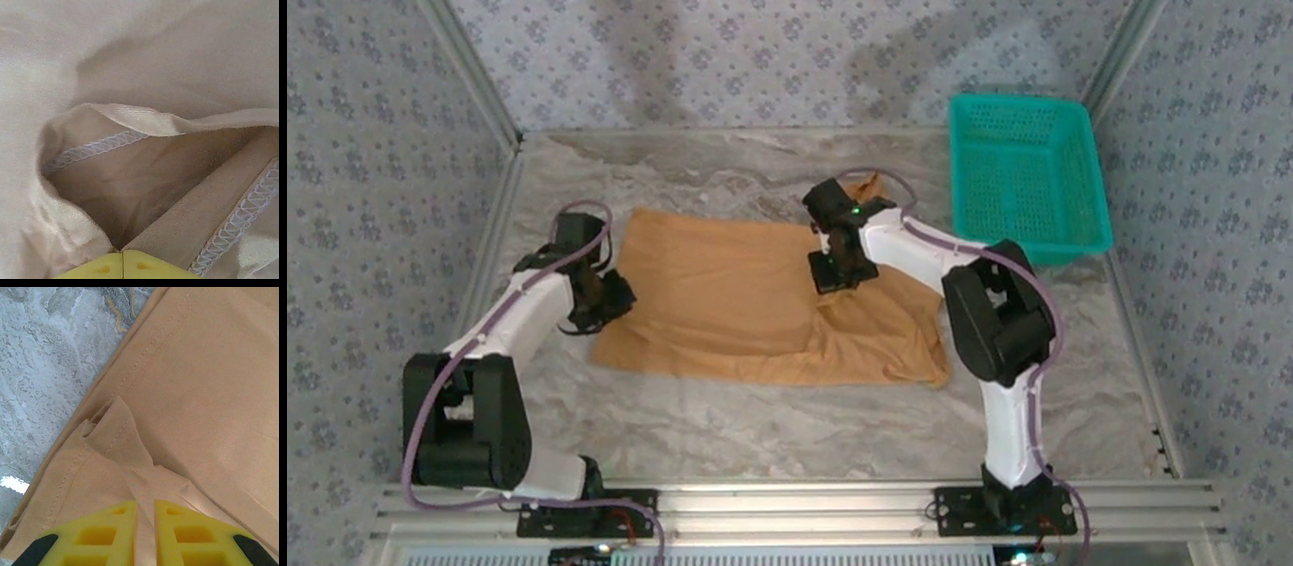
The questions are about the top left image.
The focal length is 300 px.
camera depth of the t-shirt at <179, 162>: 4 in
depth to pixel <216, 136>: 4 in
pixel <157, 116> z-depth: 4 in
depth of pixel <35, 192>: 4 in
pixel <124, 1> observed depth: 4 in
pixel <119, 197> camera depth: 4 in
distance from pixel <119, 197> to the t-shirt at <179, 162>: 1 in
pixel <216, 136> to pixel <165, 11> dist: 2 in
